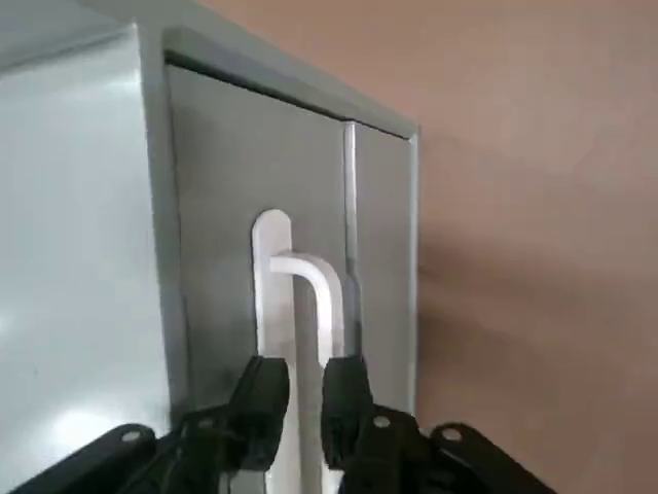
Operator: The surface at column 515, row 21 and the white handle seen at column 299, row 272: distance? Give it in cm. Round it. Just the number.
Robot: 32
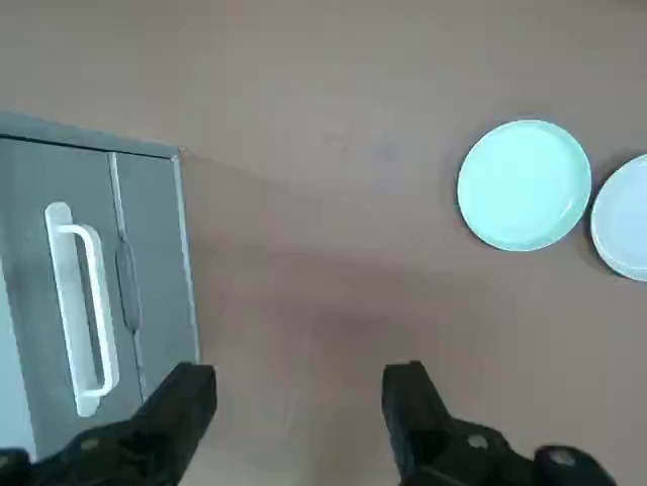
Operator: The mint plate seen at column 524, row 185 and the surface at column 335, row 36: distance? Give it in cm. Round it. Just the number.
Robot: 35
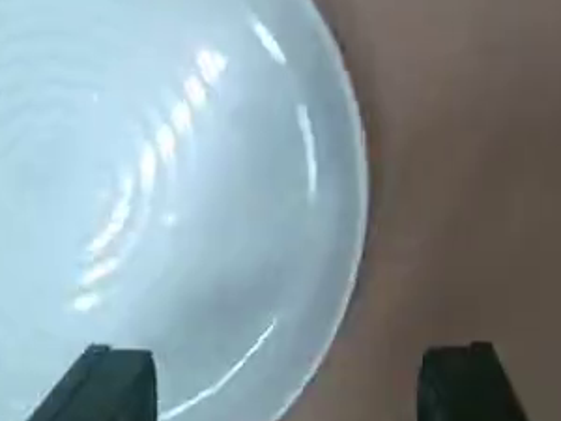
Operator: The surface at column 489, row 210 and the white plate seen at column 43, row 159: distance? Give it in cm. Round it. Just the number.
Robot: 13
